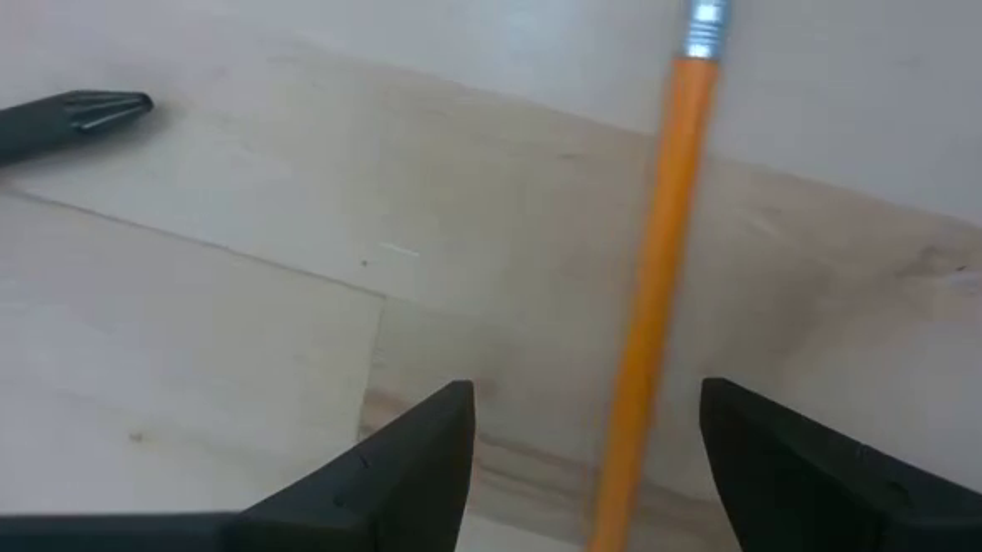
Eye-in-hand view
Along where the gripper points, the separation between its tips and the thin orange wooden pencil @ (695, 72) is 0.3 inches.
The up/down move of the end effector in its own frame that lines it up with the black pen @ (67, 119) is 2.1 inches up.
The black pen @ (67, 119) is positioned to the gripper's left.
